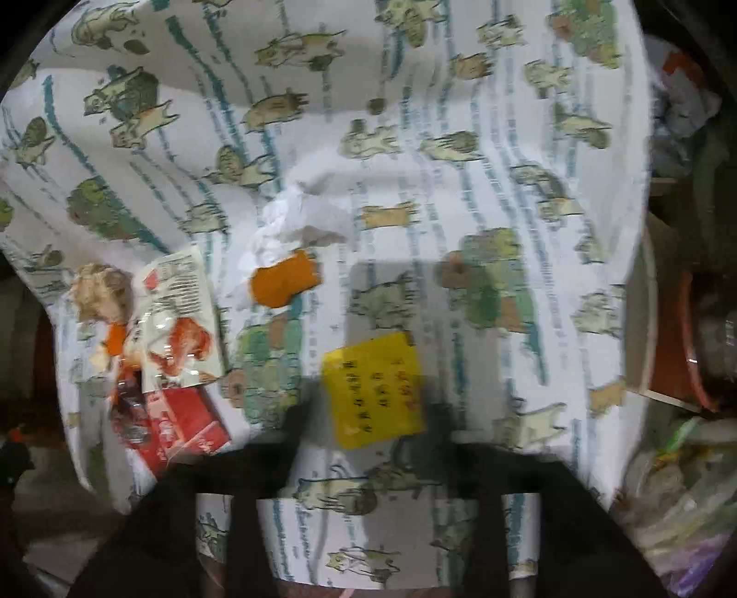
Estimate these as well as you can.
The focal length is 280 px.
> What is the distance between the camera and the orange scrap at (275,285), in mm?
Around 171 millimeters.
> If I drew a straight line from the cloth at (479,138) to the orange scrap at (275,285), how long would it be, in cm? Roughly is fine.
approx 20 centimeters
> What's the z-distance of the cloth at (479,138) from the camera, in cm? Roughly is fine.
It's roughly 19 centimeters from the lens.
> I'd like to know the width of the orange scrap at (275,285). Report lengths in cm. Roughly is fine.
Maybe 2 centimeters.
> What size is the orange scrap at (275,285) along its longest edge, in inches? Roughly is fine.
2 inches end to end.
